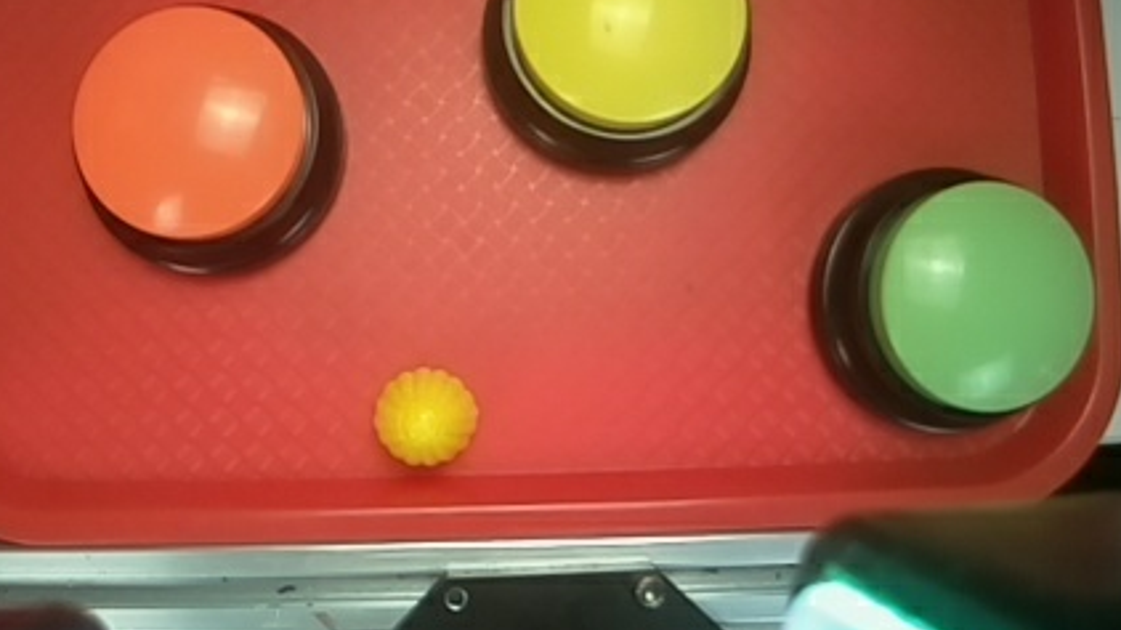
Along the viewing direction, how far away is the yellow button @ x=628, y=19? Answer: Close to 0.251 metres.
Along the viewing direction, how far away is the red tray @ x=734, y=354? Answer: Close to 0.283 metres.
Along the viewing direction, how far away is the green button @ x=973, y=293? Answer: Close to 0.250 metres.
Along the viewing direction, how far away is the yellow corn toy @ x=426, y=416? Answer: Close to 0.263 metres.
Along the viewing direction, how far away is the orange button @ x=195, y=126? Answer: Close to 0.249 metres.
